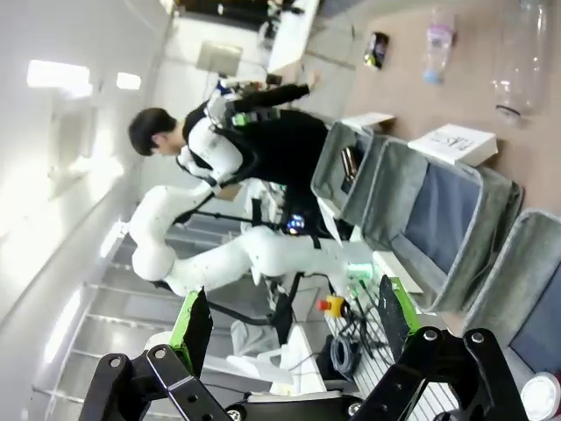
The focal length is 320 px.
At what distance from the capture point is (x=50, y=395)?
1.85 meters

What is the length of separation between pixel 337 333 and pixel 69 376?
8.235 ft

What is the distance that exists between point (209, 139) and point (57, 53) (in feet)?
6.57

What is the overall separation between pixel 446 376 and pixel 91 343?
132.42 inches

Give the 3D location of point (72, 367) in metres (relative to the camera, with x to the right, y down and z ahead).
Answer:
(-1.886, 1.365, 2.233)

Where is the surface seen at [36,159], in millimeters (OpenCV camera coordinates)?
(-1797, -421, 1843)

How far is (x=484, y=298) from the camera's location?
0.32 meters

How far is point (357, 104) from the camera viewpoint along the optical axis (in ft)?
3.11

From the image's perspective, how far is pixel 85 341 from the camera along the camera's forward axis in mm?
2572

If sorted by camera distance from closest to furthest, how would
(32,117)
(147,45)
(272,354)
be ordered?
1. (272,354)
2. (32,117)
3. (147,45)

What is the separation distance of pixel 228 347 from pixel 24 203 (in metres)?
2.32

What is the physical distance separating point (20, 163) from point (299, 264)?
2.01 m

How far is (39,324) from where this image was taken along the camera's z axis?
201.2 cm

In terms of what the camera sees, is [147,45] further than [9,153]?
Yes

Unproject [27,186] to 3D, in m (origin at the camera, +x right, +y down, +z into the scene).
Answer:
(-1.807, -0.215, 1.772)

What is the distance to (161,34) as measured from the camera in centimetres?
460.2

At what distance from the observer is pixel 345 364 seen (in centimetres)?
94.1

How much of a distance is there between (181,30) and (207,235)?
3526 millimetres

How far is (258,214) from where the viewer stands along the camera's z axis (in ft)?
7.50

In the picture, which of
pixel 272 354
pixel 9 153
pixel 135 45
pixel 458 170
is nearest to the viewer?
pixel 458 170

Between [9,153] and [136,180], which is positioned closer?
[9,153]

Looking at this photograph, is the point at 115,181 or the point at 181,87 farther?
the point at 181,87

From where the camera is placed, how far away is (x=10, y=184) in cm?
154.0
